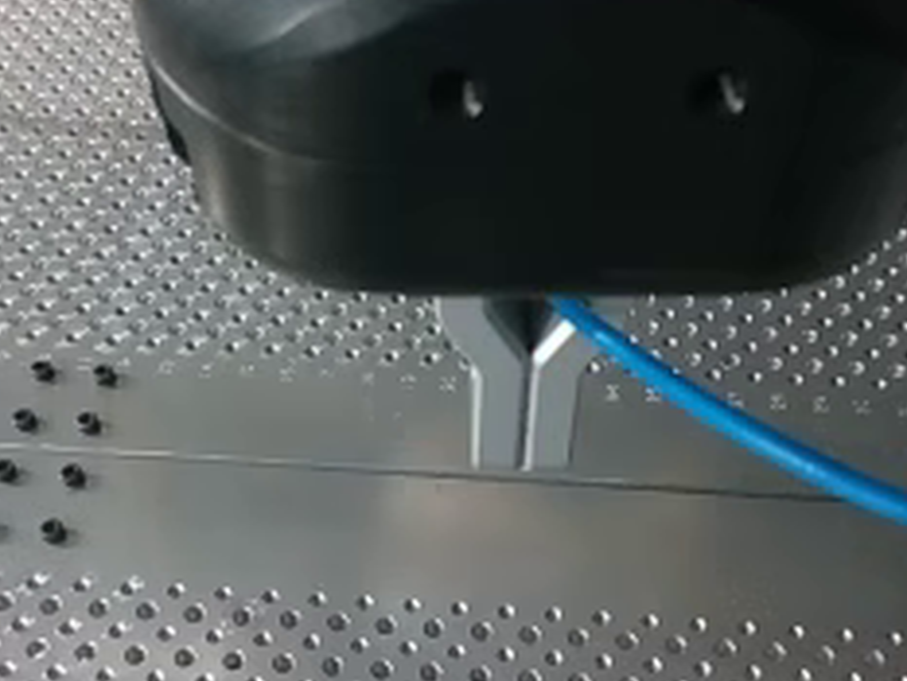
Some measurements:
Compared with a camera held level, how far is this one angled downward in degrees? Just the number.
47

